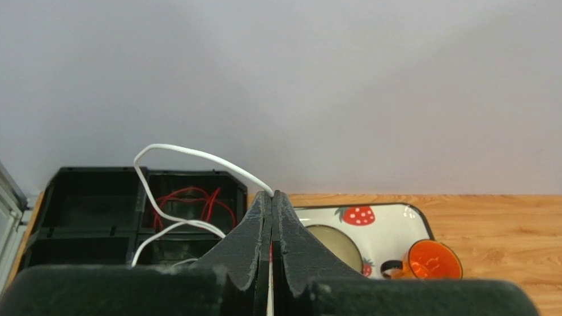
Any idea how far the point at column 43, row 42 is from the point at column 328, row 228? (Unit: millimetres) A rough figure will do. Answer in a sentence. The distance separating the point at column 43, row 42 and the point at column 328, row 228 is roughly 489 mm.
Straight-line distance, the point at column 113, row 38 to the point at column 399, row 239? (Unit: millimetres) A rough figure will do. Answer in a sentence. A string stretched from the point at column 113, row 38 to the point at column 399, row 239 would measure 586 mm.
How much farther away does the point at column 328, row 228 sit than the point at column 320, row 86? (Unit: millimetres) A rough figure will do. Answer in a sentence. With the point at column 320, row 86 set to zero depth, the point at column 328, row 228 sits at 105 mm.
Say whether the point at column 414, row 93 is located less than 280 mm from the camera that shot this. no
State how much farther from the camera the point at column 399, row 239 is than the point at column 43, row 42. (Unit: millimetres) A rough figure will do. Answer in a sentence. The range offset of the point at column 399, row 239 beyond the point at column 43, row 42 is 276 mm.
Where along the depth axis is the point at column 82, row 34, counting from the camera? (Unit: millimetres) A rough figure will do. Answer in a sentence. The image puts the point at column 82, row 34 at a depth of 424 mm.
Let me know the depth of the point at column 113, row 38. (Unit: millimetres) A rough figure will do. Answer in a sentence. Judging by eye, the point at column 113, row 38 is 432 mm from the camera.
